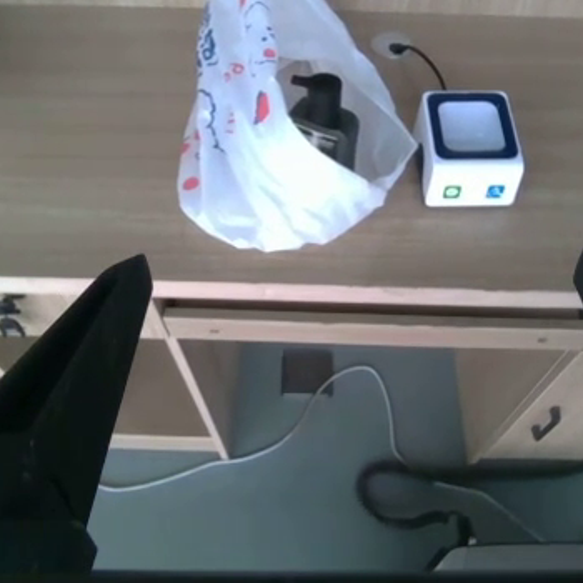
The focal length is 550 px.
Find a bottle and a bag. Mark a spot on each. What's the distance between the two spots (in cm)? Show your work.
Bottle: at (327, 122), depth ≈ 48.9 cm
Bag: at (274, 199), depth ≈ 48.1 cm
Offset in the image plane ≈ 8.4 cm
Depth offset = 48.9 - 48.1 = 0.8 cm
Distance = √(offset in the image plane² + depth offset²) = √(8.4² + 0.8²) = 8.4 cm
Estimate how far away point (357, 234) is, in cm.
54.9
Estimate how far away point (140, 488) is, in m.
1.086
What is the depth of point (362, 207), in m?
0.506
